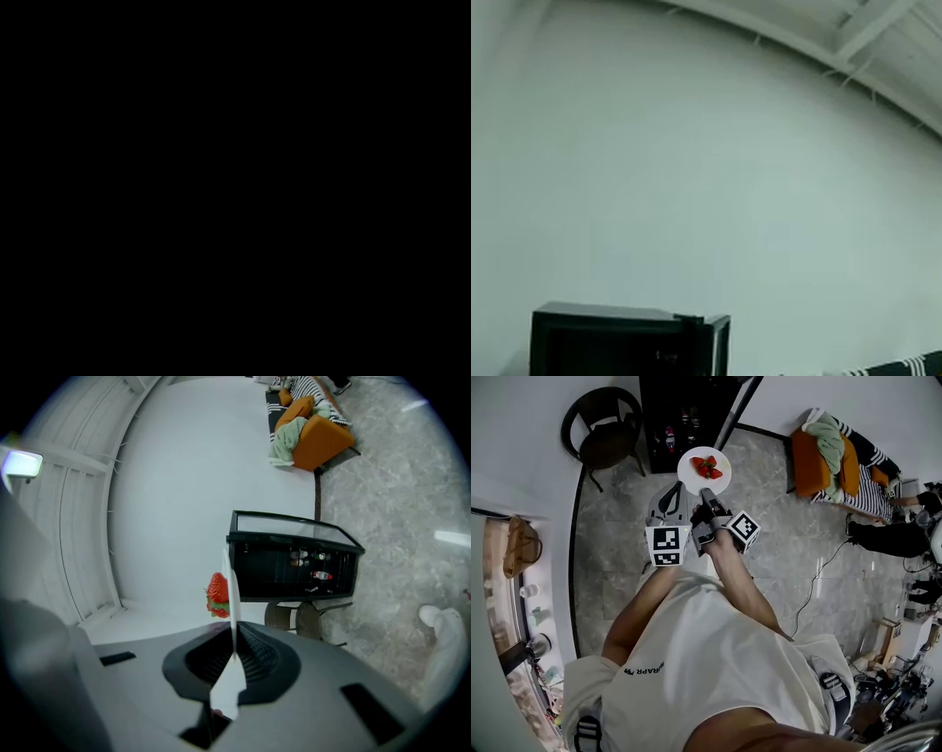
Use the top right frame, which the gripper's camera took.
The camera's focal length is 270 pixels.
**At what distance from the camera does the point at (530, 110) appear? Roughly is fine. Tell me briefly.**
The range from the camera to the point at (530, 110) is 1.1 meters.

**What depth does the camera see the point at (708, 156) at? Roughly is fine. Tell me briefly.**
The point at (708, 156) is at a depth of 1.4 meters.

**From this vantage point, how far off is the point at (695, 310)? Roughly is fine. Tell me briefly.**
The estimated depth of the point at (695, 310) from the camera is 1.1 meters.

